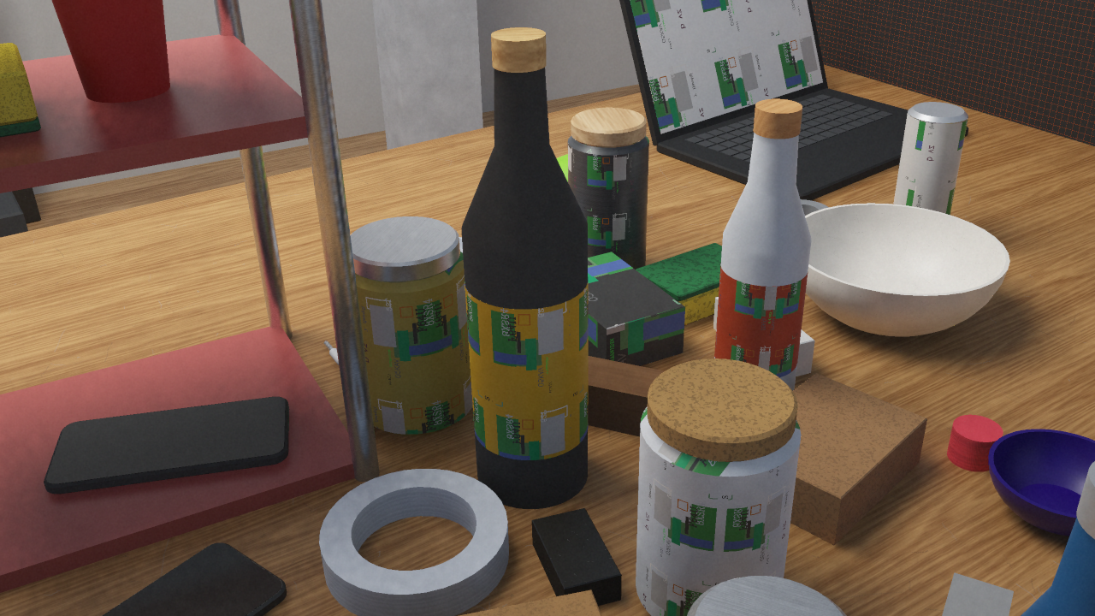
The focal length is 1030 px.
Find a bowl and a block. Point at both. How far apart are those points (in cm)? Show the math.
Bowl: at (901, 265), depth ≈ 93.7 cm
Block: at (576, 556), depth ≈ 60.8 cm
Offset across the image ≈ 35.5 cm
Depth offset = 93.7 − 60.8 = 32.9 cm
Total distance = √(offset across the image² + depth offset²) = √(35.5² + 32.9²) = 48.4 cm
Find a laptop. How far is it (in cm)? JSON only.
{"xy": [741, 68], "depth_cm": 132.1}
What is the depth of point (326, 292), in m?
0.95
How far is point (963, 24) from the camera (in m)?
1.34
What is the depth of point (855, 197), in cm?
111.8
